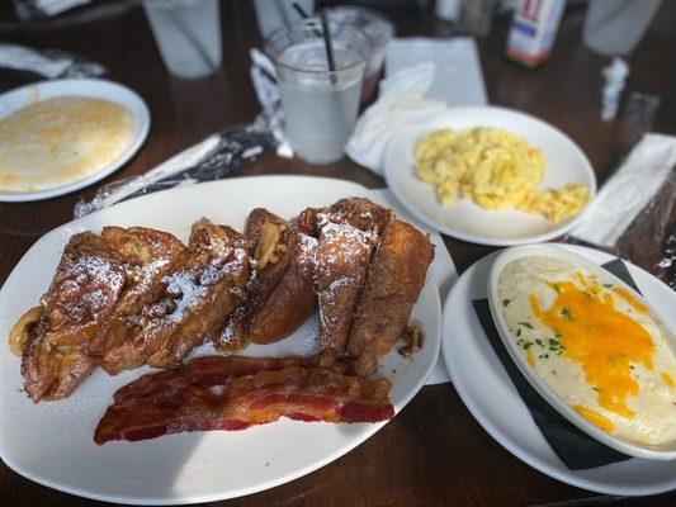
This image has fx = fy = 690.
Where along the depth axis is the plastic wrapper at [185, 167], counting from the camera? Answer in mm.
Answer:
Approximately 562 millimetres.
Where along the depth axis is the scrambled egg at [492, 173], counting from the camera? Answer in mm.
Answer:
Approximately 552 millimetres.
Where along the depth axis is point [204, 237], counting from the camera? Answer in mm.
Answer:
Approximately 452 millimetres.
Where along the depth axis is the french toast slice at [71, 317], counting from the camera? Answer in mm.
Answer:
Approximately 421 millimetres.
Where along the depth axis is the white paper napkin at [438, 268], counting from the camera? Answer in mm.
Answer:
Approximately 498 millimetres.
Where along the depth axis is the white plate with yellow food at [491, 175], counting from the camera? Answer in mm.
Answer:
Approximately 551 millimetres.
